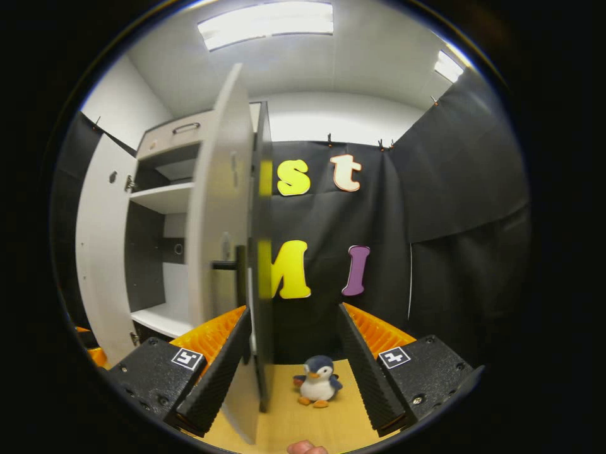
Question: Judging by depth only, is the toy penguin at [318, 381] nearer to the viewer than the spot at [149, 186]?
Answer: yes

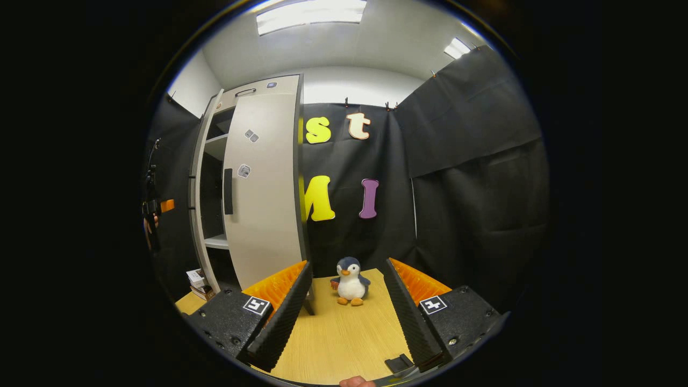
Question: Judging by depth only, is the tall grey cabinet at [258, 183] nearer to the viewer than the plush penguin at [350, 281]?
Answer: yes

